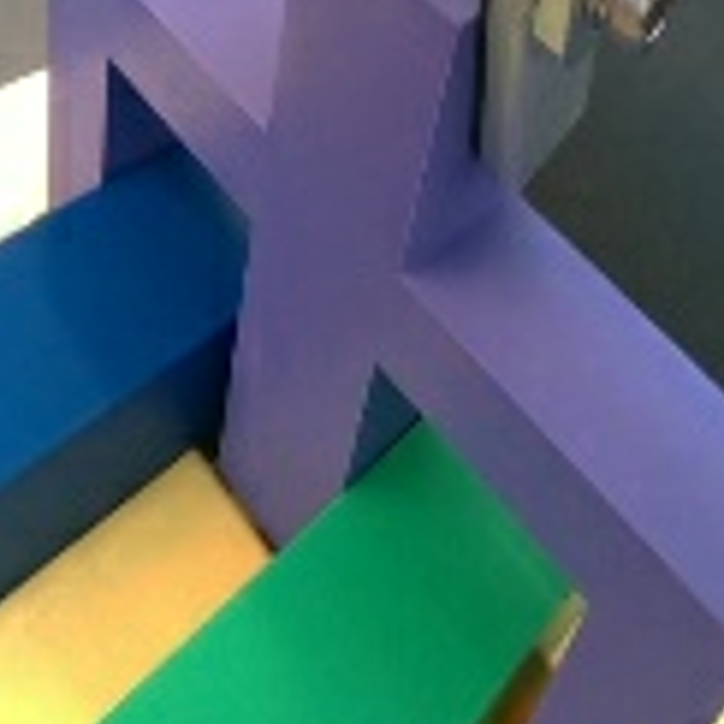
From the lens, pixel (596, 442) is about 13.2 centimetres away.
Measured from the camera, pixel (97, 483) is 17.9 centimetres away.
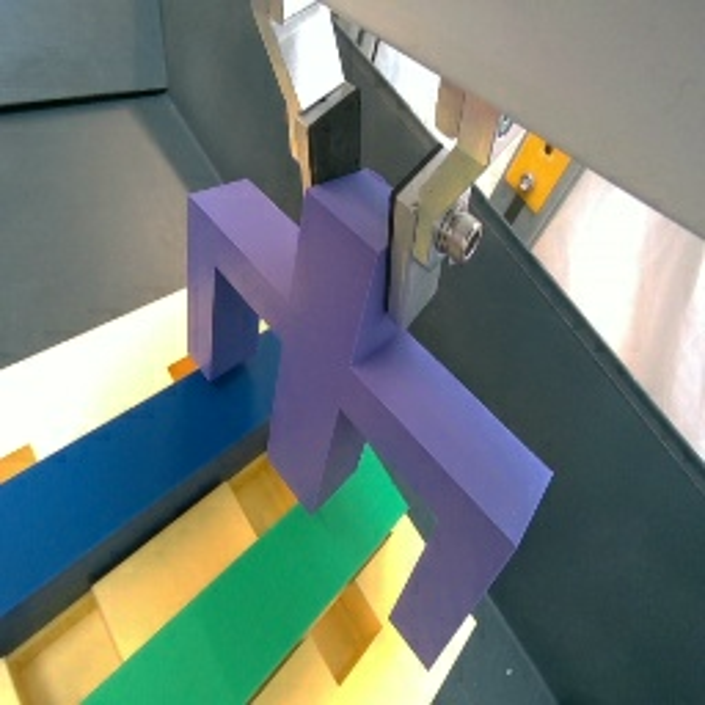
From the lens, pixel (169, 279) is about 34.3 centimetres away.
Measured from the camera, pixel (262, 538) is 19.6 centimetres away.
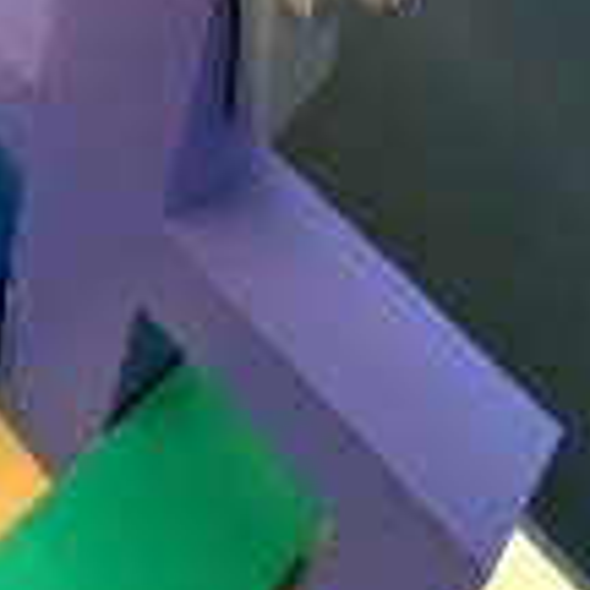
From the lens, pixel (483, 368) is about 14.7 centimetres away.
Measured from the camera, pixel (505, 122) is 27.8 centimetres away.
